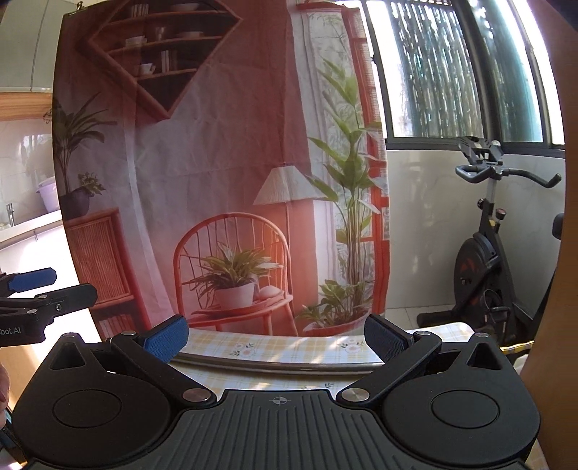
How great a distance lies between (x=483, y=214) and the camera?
0.99 meters

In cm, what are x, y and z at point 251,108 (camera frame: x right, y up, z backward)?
(-8.3, 46.9, -78.5)

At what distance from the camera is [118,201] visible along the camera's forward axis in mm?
703

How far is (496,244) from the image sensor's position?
889 millimetres

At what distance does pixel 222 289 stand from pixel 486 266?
1122 millimetres

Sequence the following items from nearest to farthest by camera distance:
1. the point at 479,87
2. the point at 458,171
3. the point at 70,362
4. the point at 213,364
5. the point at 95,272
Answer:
the point at 70,362 < the point at 213,364 < the point at 95,272 < the point at 458,171 < the point at 479,87

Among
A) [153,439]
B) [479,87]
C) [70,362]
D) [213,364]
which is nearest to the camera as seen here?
[153,439]

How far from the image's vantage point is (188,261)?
83.7 centimetres

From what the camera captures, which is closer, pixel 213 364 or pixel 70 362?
pixel 70 362

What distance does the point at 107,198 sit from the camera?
68.6 centimetres

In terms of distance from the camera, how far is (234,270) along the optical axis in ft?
2.96

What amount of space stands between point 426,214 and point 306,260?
0.88 m

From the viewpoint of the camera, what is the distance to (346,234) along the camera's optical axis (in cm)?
104.1

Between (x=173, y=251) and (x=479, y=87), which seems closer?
(x=173, y=251)

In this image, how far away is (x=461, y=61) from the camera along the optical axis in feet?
3.67

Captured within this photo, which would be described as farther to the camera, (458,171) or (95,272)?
(458,171)

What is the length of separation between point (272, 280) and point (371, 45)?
1.55 meters

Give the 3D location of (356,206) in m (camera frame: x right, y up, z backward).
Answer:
(0.317, 0.182, -1.027)

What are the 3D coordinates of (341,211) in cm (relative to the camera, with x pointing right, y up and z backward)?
(24.6, 15.9, -100.5)

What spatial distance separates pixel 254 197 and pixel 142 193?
0.36 m

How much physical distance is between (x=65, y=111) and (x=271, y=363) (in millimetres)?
946

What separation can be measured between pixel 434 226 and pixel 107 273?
1.61 meters

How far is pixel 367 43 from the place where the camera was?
86.9 centimetres
